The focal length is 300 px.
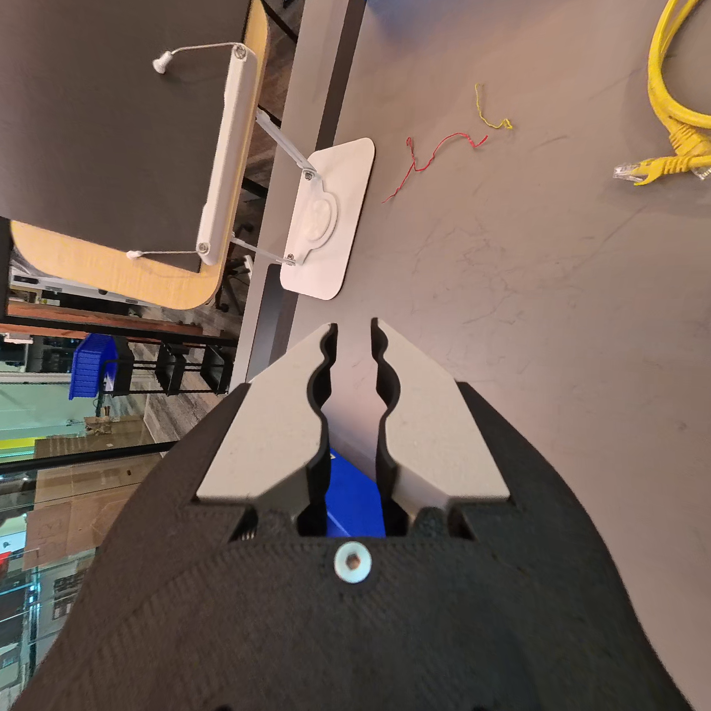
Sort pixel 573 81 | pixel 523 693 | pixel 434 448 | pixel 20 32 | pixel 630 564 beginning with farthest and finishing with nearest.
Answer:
pixel 20 32 > pixel 573 81 > pixel 630 564 > pixel 434 448 > pixel 523 693

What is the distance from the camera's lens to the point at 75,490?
8.099 ft

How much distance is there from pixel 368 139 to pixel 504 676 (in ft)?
1.633

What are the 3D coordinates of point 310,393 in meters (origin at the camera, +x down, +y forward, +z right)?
(0.012, 0.090, -0.014)

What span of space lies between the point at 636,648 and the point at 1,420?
17.633 ft

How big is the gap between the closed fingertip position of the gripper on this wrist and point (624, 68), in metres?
0.297

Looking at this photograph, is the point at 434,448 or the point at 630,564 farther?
the point at 630,564

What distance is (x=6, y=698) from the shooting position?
2977mm

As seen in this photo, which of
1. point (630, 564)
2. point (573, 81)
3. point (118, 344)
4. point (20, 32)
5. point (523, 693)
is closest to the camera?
point (523, 693)

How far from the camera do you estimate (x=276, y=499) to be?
2.54 inches

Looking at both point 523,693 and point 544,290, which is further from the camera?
point 544,290

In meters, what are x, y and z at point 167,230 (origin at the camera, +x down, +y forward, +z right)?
(-0.140, 0.333, -0.210)

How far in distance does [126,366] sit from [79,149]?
1677 mm

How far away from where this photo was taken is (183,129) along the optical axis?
31.4cm

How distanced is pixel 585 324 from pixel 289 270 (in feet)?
1.395

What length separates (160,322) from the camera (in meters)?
2.458

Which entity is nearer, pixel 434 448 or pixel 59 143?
pixel 434 448

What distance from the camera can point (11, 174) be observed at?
0.336 metres

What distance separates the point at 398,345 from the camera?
0.113m

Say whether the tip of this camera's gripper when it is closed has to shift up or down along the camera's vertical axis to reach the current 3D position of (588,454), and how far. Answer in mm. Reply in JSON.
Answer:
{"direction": "down", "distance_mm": 90}

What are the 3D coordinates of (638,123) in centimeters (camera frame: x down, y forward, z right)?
(-17.0, 21.9, 20.8)

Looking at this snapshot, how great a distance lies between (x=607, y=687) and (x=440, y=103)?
448 mm

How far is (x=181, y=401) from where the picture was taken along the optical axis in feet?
9.585

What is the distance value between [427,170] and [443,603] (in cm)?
39.4

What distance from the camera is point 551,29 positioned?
0.864 feet

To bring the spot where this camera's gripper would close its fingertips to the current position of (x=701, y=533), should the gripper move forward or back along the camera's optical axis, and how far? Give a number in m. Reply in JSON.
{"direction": "forward", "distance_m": 0.033}

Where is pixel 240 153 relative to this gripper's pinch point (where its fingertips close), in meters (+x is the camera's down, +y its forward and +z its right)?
(-0.202, 0.169, -0.123)
